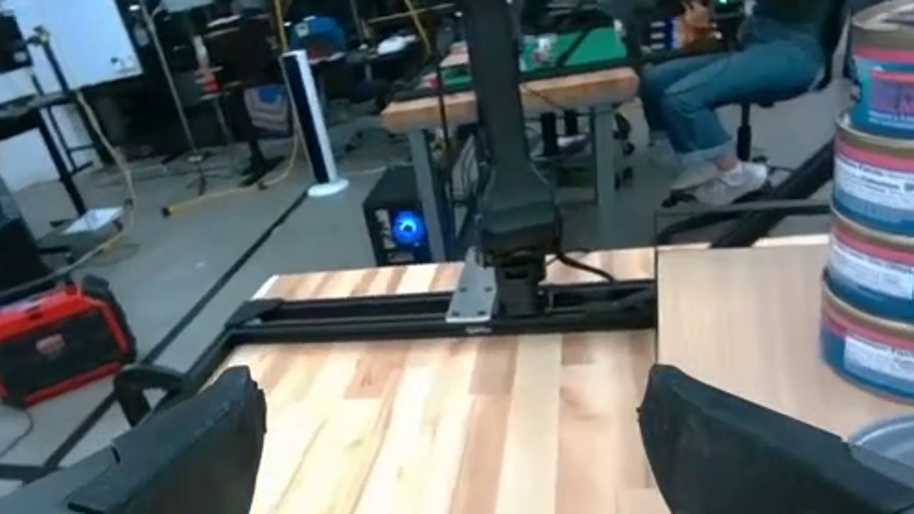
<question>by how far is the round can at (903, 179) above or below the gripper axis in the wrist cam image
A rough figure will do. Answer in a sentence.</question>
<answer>In the tool frame, the up-or-down offset from the tool line to the round can at (903, 179) is 2 cm up.</answer>
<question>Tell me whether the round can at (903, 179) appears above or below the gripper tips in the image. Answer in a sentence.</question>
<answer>In the image, the round can at (903, 179) is above the gripper tips.</answer>
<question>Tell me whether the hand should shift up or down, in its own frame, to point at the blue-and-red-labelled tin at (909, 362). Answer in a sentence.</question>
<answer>In the tool frame, pointing straight at the blue-and-red-labelled tin at (909, 362) requires the gripper to move down.</answer>
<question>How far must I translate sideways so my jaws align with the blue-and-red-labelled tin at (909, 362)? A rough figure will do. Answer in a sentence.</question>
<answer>The left/right gap between the gripper fingers and the blue-and-red-labelled tin at (909, 362) measures 22 cm to the right.</answer>
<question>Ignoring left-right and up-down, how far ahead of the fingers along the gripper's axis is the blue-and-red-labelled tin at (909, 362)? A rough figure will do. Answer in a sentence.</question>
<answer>The axial distance from the jaws to the blue-and-red-labelled tin at (909, 362) is 15 cm.</answer>
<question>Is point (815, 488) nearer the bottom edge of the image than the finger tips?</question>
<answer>Yes.</answer>
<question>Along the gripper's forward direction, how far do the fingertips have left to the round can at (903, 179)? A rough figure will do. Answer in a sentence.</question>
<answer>For the fingertips to be even with the round can at (903, 179), the arm must advance 15 cm.</answer>
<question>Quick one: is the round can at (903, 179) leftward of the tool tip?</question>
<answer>no</answer>
